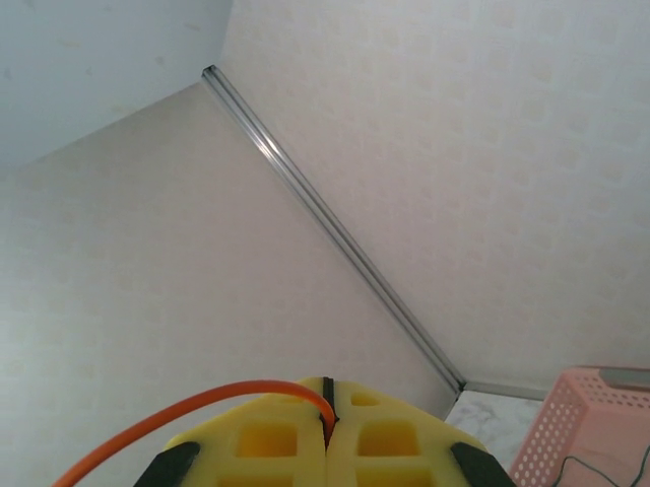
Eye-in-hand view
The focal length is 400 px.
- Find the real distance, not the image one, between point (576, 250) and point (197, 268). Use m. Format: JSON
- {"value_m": 0.642}
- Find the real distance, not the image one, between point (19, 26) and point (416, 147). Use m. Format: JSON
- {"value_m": 0.570}
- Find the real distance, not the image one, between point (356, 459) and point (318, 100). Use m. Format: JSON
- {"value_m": 0.705}
